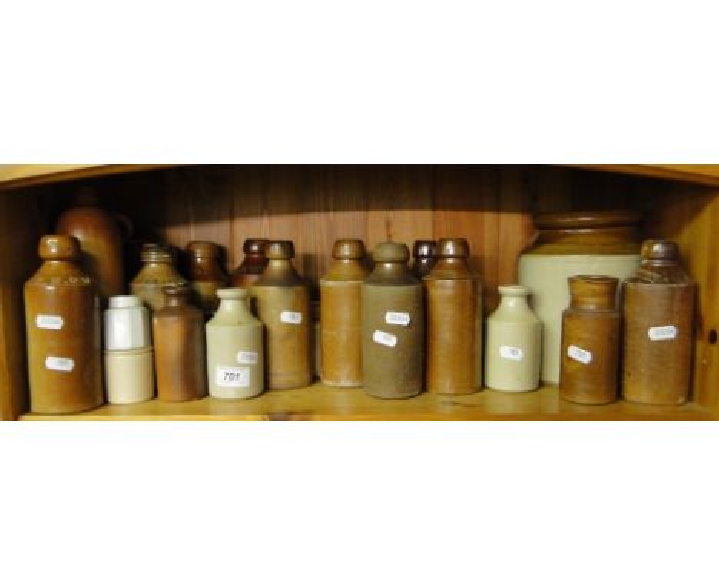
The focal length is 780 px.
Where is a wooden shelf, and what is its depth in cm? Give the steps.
Position in the image: (390, 411)
Endpoints: (26, 415), (704, 411)
Size in pixels = √((704 − 26)² + (415 − 411)²) = 678 px
Physical size ≈ 77.9 cm
Depth = focal length × physical size / size in pixels = 780 × 77.9 / 678 = 89.6 cm
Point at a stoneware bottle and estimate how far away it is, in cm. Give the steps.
Position in the image: (63, 331)
Endpoints: (59, 235), (66, 412)
Size in pixels = √((66 − 59)² + (412 − 235)²) = 177 px
Physical size ≈ 19.9 cm
Depth = focal length × physical size / size in pixels = 780 × 19.9 / 177 = 87.7 cm
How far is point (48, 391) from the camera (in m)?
0.88
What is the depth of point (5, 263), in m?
0.87
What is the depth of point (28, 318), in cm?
87.6
